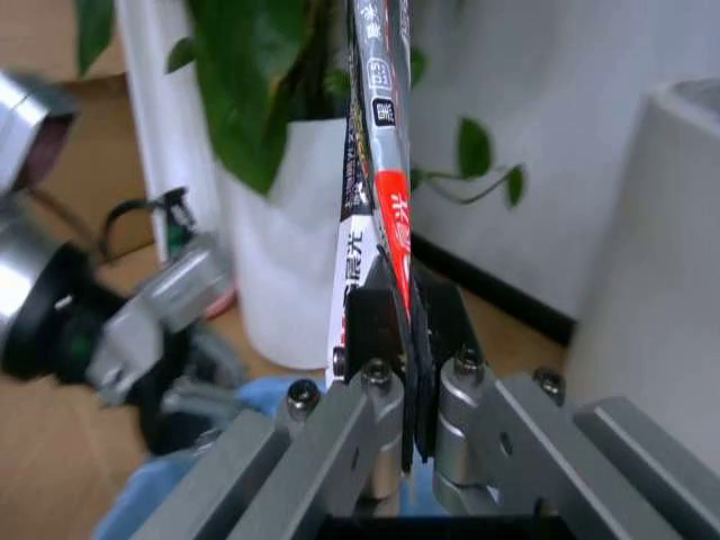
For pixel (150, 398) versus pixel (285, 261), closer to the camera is pixel (150, 398).
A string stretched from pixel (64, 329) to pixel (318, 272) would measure 48cm.
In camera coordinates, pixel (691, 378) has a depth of 26cm.
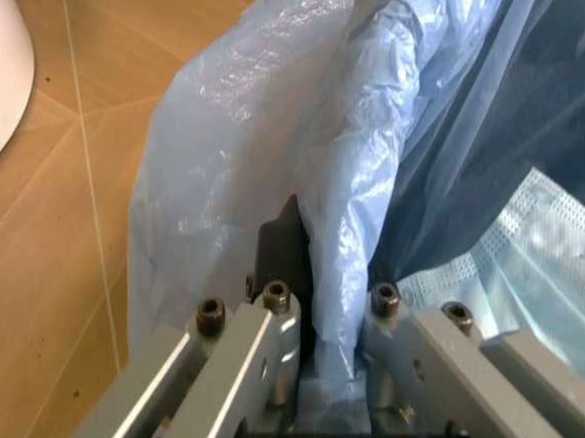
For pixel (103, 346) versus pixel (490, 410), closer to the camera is pixel (490, 410).
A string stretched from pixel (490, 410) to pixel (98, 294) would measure 40cm.
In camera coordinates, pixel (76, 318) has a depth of 35cm.
